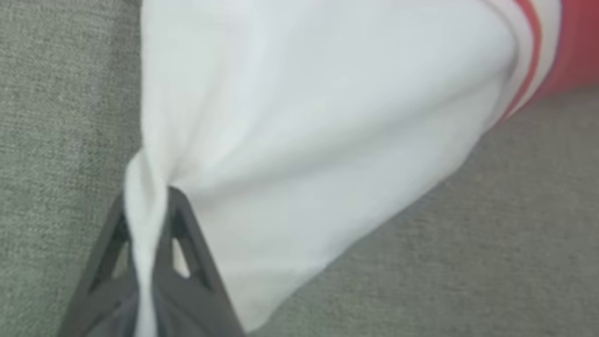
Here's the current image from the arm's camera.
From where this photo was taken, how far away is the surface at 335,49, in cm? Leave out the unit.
15.1
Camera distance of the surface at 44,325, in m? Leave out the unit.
0.114
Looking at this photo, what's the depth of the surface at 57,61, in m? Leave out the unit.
0.142
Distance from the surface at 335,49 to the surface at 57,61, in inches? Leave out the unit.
2.9
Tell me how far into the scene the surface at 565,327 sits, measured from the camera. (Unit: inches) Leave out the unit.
7.3
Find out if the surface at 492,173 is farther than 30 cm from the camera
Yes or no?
No
